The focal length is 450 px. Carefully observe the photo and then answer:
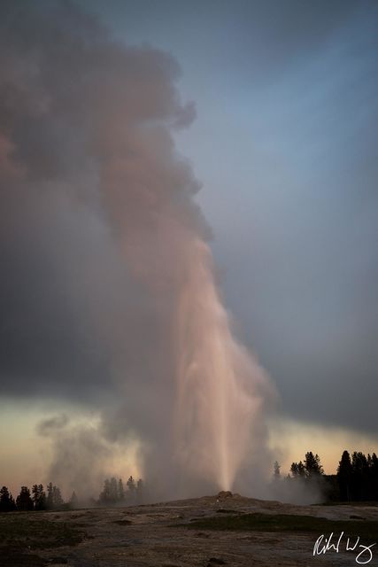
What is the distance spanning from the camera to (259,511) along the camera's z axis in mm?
46812

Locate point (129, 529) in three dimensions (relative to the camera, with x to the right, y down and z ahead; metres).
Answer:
(-5.03, 20.84, 38.50)

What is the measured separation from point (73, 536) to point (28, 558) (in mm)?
11480

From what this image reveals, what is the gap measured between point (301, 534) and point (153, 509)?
81.3 ft

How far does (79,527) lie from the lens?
40188mm

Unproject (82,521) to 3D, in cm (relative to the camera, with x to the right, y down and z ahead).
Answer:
(-1074, 2404, 4591)

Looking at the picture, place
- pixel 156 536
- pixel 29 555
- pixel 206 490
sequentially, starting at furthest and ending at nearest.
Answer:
pixel 206 490 → pixel 156 536 → pixel 29 555

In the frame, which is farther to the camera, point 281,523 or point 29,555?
point 281,523

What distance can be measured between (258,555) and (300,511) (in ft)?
88.8

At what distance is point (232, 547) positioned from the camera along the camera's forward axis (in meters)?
27.0

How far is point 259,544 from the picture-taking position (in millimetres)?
28078

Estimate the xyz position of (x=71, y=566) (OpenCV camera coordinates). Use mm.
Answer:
(-5387, 12941, 20766)

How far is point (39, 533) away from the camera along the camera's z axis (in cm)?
3325

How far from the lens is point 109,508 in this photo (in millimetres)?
60500

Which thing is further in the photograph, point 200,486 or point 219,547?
point 200,486

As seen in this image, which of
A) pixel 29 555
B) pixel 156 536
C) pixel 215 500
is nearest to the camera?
pixel 29 555

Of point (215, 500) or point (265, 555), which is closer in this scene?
point (265, 555)

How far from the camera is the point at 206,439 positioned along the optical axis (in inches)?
2726

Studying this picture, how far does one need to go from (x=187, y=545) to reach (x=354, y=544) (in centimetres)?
1002

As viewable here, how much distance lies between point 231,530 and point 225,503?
1821 centimetres

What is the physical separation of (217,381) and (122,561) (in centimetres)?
5072

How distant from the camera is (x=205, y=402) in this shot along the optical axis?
235 ft

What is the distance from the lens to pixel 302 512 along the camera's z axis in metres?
47.1
